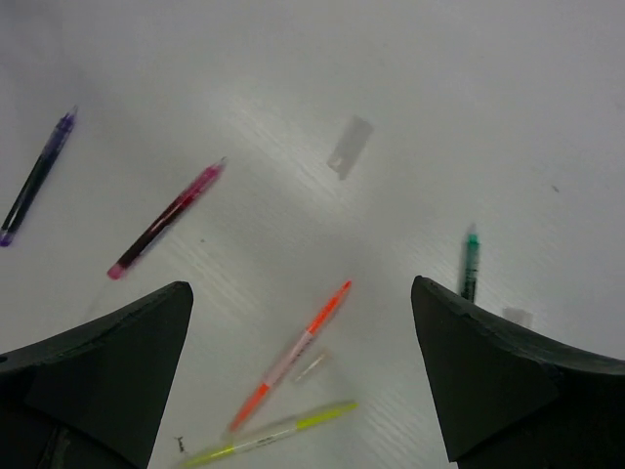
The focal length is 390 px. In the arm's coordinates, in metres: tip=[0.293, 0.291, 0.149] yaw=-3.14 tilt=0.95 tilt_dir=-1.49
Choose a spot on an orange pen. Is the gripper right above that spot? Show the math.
Orange pen: at (283, 365)
Spot straight below the gripper: (325, 276)
Offset right in the image ≈ -0.031 m
Offset up in the image ≈ -0.063 m
Image right, in the arm's axes = (cos(yaw), sin(yaw)) = (cos(-3.14), sin(-3.14)) = (-1.000, -0.002)
Image up, in the arm's axes = (-sin(yaw), cos(yaw)) = (0.002, -1.000)
Move = offset right * image right + offset up * image up = -0.031 * (-1.000, -0.002) + (-0.063) * (0.002, -1.000) = (0.031, 0.063) m
Target = tip + move = (0.293, 0.291) + (0.031, 0.063) = (0.324, 0.354) m
Distance to move = sqrt(0.031^2 + 0.063^2) = 0.070 m
Lined up (within 0.02 m)? 0.070 >= 0.02, so no
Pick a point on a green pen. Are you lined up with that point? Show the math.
Green pen: at (472, 261)
Spot straight below the gripper: (325, 276)
Offset right in the image ≈ 0.099 m
Offset up in the image ≈ 0.010 m
Image right, in the arm's axes = (cos(yaw), sin(yaw)) = (cos(-3.14), sin(-3.14)) = (-1.000, -0.002)
Image up, in the arm's axes = (-sin(yaw), cos(yaw)) = (0.002, -1.000)
Move = offset right * image right + offset up * image up = 0.099 * (-1.000, -0.002) + 0.010 * (0.002, -1.000) = (-0.099, -0.010) m
Target = tip + move = (0.293, 0.291) + (-0.099, -0.010) = (0.194, 0.281) m
Distance to move = sqrt((-0.099)^2 + (-0.010)^2) = 0.100 m
Lined up (within 0.02 m)? 0.100 >= 0.02, so no
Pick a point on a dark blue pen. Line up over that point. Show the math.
Dark blue pen: at (60, 136)
Spot straight below the gripper: (325, 276)
Offset right in the image ≈ -0.207 m
Offset up in the image ≈ 0.109 m
Image right, in the arm's axes = (cos(yaw), sin(yaw)) = (cos(-3.14), sin(-3.14)) = (-1.000, -0.002)
Image up, in the arm's axes = (-sin(yaw), cos(yaw)) = (0.002, -1.000)
Move = offset right * image right + offset up * image up = -0.207 * (-1.000, -0.002) + 0.109 * (0.002, -1.000) = (0.207, -0.109) m
Target = tip + move = (0.293, 0.291) + (0.207, -0.109) = (0.500, 0.182) m
Distance to move = sqrt(0.207^2 + (-0.109)^2) = 0.234 m
Lined up before the move (within 0.02 m)? 0.234 >= 0.02, so no
